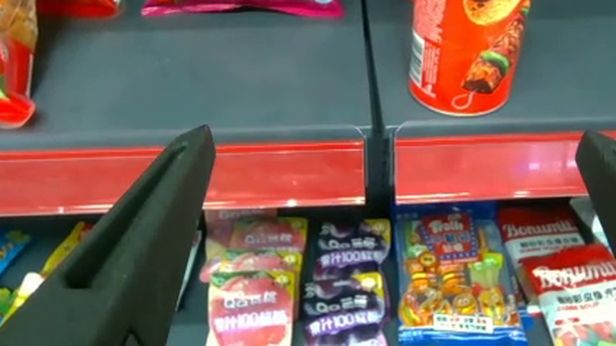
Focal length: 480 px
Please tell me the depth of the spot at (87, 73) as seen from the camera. That's 35.2 cm.
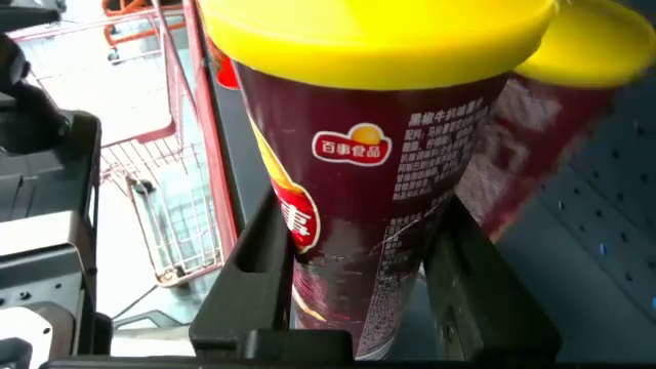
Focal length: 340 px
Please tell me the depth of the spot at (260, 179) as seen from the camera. That's 35.0 cm.
